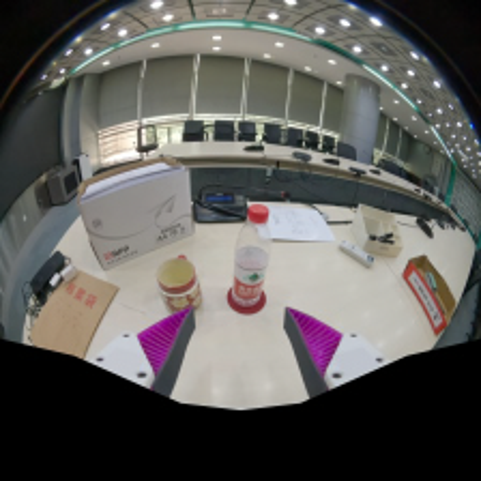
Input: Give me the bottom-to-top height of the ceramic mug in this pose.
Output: Its top is 95 millimetres up.
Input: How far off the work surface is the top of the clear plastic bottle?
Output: It reaches 231 millimetres.
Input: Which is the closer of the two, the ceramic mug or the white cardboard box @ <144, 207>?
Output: I'd say the ceramic mug.
